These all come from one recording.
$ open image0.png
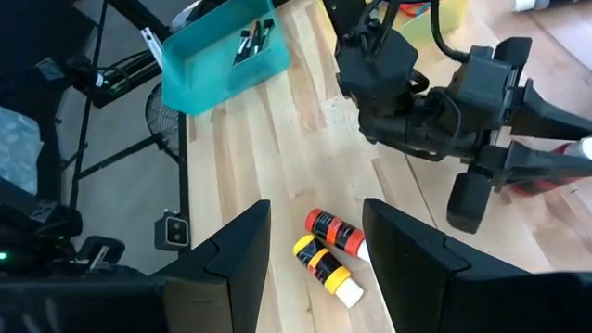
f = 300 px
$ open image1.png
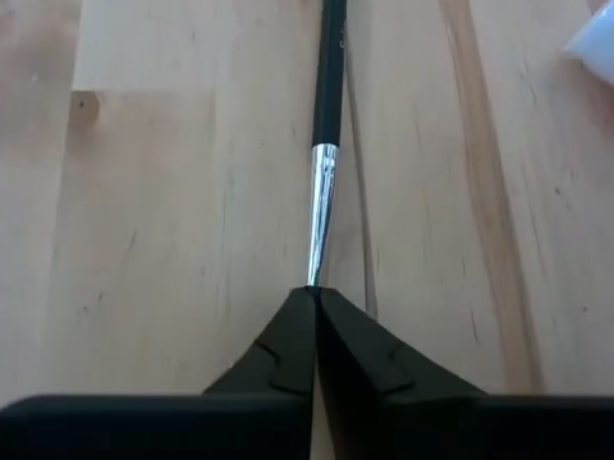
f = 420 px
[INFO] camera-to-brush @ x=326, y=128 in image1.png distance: 11.4 cm
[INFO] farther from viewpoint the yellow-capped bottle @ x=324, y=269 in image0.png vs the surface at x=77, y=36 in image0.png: the surface at x=77, y=36 in image0.png
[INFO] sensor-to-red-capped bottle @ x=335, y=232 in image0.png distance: 37.7 cm
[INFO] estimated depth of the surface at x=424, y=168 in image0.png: 39.3 cm
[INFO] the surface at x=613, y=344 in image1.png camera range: 10.9 cm
